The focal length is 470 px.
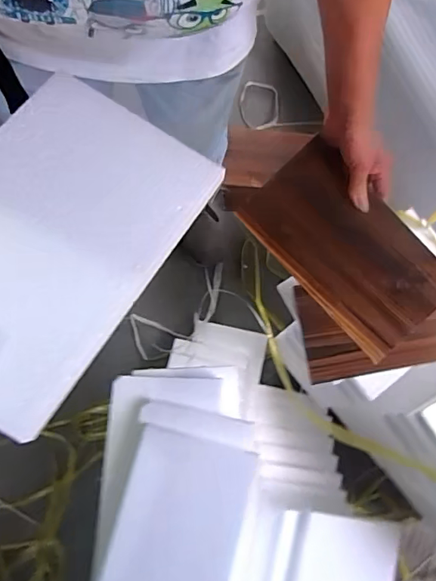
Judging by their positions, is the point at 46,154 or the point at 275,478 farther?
the point at 275,478

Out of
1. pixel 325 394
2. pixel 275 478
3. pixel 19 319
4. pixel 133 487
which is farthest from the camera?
pixel 275 478

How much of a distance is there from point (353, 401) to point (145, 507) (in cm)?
38.0

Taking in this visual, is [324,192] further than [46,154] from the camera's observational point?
Yes

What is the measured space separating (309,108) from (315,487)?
3.006 ft

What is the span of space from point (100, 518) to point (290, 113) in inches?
40.01

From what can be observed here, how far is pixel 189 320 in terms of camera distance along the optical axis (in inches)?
45.96

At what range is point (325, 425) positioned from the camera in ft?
3.536

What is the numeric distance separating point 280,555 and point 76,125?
780 mm

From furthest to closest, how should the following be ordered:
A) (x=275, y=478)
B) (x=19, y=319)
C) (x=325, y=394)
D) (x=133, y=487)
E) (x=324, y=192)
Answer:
1. (x=275, y=478)
2. (x=325, y=394)
3. (x=133, y=487)
4. (x=324, y=192)
5. (x=19, y=319)

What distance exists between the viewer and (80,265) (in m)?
0.385

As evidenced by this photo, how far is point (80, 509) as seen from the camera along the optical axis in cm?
114.4

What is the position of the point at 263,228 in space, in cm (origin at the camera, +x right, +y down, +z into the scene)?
(6.1, -8.2, 57.7)

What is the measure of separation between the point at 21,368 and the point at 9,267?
7.8cm

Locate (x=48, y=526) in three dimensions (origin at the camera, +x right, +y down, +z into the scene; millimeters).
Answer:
(-348, 491, 1134)

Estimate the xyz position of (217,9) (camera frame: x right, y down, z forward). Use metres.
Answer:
(0.001, -0.172, 0.267)

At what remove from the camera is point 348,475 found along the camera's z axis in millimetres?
1034

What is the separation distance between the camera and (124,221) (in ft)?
1.297

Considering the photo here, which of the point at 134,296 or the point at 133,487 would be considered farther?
the point at 133,487

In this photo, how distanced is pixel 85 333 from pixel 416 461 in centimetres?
64.0

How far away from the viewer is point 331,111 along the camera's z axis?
1.660ft

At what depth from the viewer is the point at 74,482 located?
1.153 meters

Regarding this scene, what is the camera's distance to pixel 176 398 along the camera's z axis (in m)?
0.791
